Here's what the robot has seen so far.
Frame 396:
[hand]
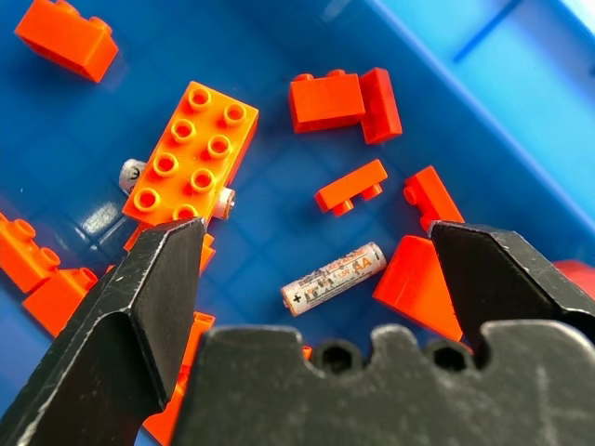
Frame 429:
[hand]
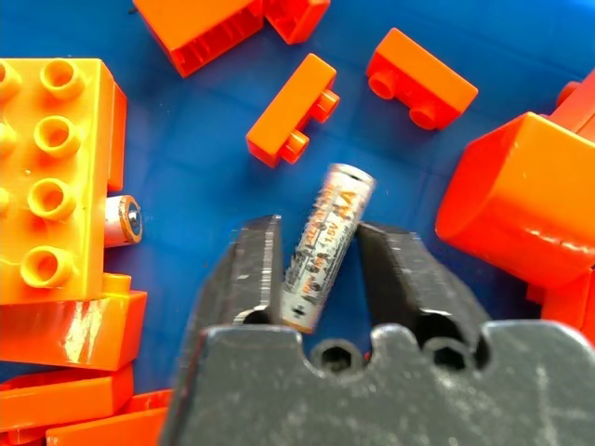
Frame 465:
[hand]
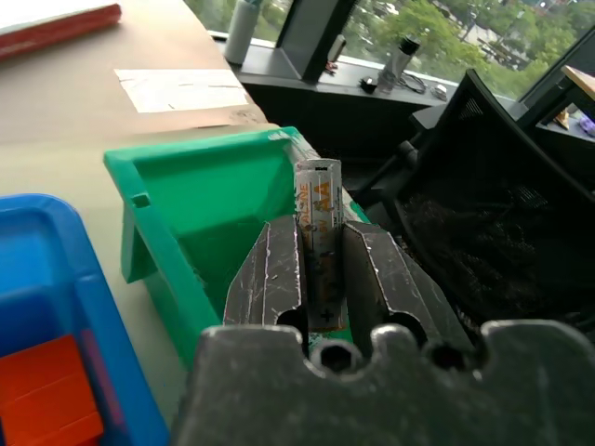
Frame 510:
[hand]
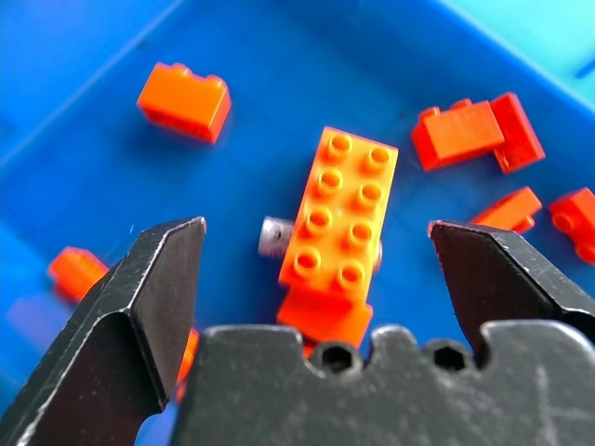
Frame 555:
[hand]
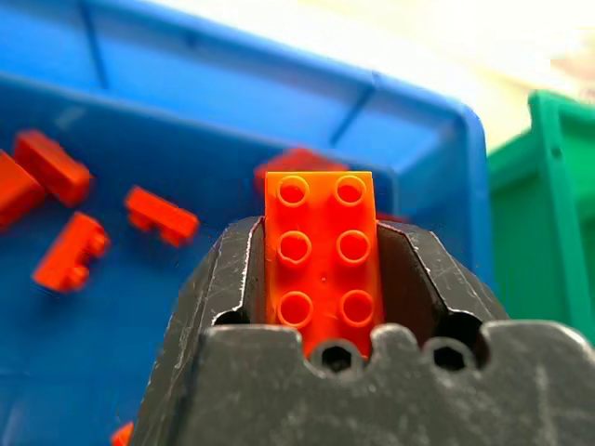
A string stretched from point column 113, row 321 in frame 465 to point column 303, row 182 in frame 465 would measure one hundred thirteen millimetres.
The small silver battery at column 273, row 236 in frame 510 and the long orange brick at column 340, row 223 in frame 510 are thirty-two millimetres apart.
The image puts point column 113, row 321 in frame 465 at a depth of one hundred fifty-seven millimetres.
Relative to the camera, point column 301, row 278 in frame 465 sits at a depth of seventy millimetres.
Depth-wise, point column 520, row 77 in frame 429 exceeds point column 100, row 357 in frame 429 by thirty-nine millimetres.
